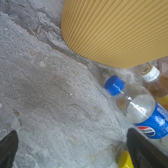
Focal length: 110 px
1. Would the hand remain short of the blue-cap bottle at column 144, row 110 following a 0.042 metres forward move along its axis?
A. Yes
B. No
A. Yes
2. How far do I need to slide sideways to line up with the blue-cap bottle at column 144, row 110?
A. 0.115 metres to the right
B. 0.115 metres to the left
A. 0.115 metres to the right
